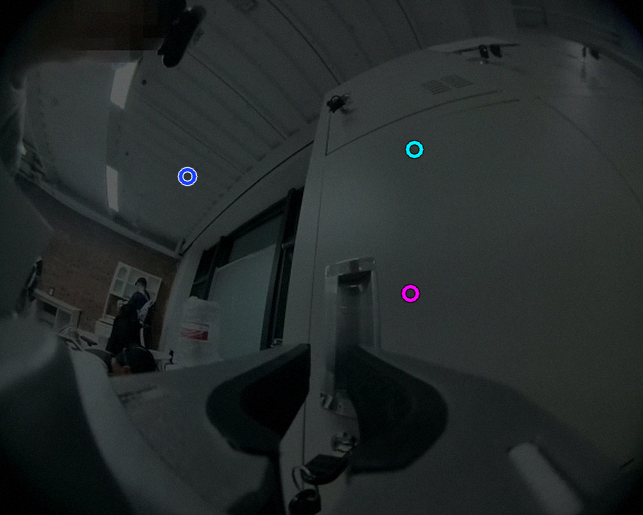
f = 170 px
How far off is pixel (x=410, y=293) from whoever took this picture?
9.5 centimetres
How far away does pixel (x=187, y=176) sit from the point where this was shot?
189.0 centimetres
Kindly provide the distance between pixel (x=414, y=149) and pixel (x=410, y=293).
13.9 centimetres
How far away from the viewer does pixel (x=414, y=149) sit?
13.6 centimetres
